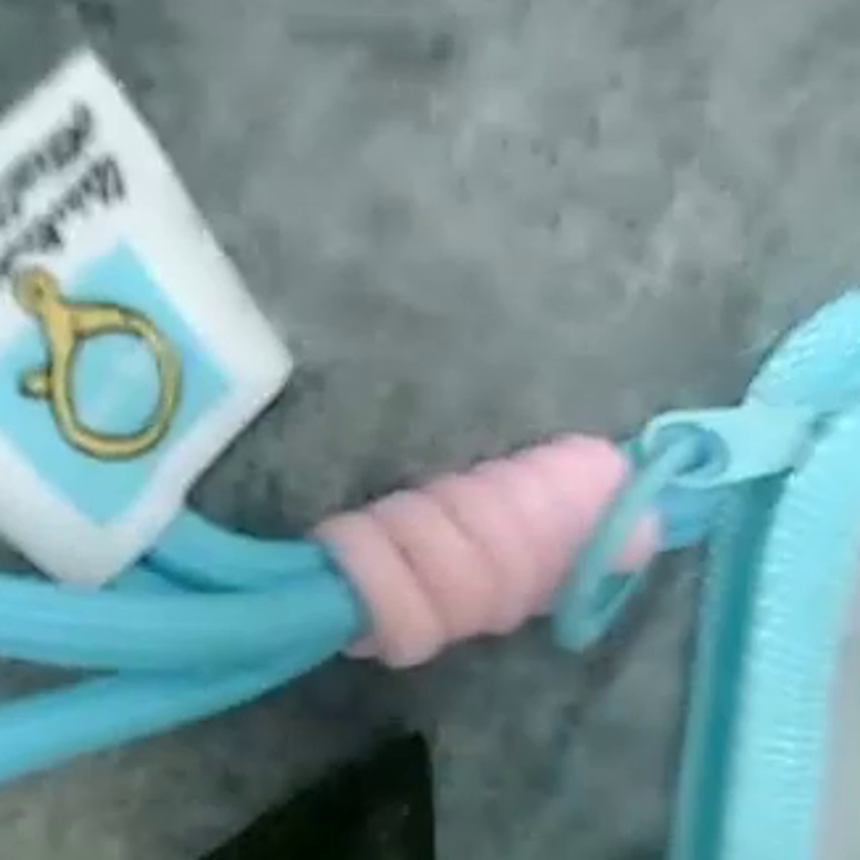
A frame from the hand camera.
* **line length the folded white tag near [46, 317] to the ribbed pink sleeve near [476, 550] (centimetres):** 4.1
* **the ribbed pink sleeve near [476, 550] depth value (centimetres):** 11.0
* **lens-to-folded white tag near [46, 317] distance (centimetres):** 9.1
* **the ribbed pink sleeve near [476, 550] real width (centimetres):** 1.7
